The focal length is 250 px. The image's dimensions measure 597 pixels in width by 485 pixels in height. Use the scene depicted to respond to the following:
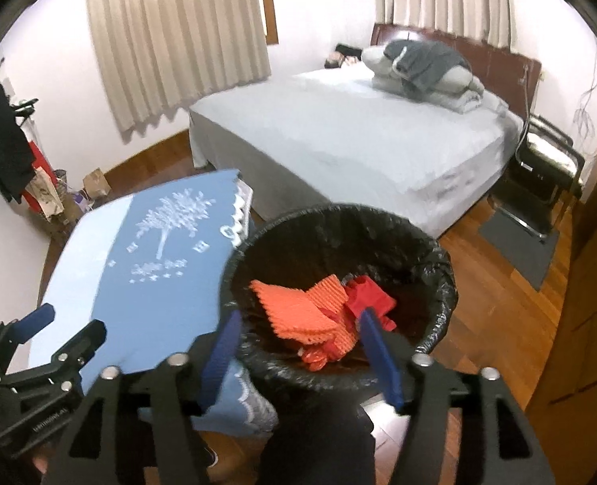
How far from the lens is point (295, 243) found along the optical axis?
45.9 centimetres

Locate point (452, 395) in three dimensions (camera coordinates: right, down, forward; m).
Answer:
(0.052, 0.051, 0.059)

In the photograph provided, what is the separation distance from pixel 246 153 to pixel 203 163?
37.50 inches

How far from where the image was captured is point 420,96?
3.702 feet

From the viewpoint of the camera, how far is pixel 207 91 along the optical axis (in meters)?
1.865

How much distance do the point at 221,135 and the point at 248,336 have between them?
3.823 ft

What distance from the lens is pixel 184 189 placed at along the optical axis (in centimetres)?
58.4

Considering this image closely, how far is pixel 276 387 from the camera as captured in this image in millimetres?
253

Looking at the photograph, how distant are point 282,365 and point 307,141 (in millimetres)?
724

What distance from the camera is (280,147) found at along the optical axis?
0.808m

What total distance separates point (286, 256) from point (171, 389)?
15.61 inches

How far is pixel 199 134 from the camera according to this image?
5.109 ft

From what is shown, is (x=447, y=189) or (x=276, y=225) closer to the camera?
(x=276, y=225)

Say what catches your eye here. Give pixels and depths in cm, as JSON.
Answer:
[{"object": "round black-lined bin", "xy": [439, 262], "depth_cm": 32.0}]

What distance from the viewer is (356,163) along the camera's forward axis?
2.152 feet

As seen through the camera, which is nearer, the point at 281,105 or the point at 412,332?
the point at 412,332

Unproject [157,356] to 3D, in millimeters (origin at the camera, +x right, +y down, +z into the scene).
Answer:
(-215, 171, 299)
